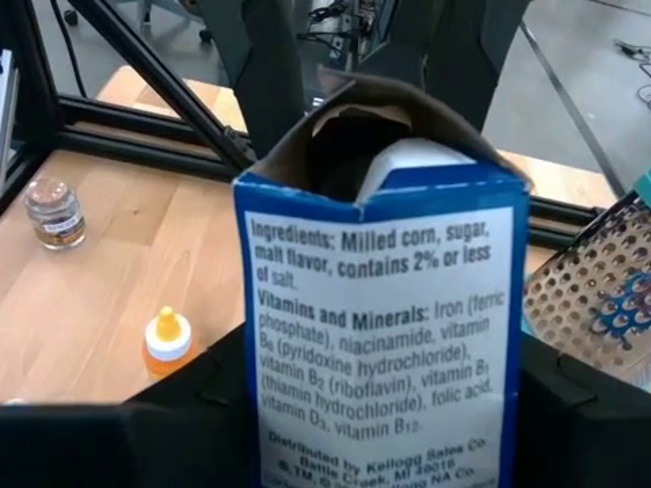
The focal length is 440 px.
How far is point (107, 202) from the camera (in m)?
0.45
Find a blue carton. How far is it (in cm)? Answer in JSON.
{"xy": [383, 273], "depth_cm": 4.9}
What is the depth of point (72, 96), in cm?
51.5
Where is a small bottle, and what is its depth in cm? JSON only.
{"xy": [52, 202], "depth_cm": 37.0}
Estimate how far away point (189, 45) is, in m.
2.22
